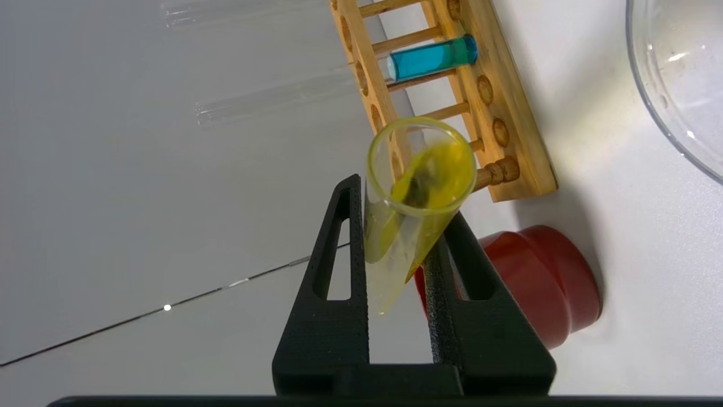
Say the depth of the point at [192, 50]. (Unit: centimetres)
42.7 cm.
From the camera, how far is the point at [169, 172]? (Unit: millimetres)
It's roughly 422 mm from the lens.
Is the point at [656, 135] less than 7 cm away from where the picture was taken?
no
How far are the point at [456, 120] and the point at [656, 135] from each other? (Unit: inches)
My estimate is 7.3 in.
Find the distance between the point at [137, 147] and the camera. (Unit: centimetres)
Around 42.1 cm.
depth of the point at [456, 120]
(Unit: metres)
0.321 m from the camera.
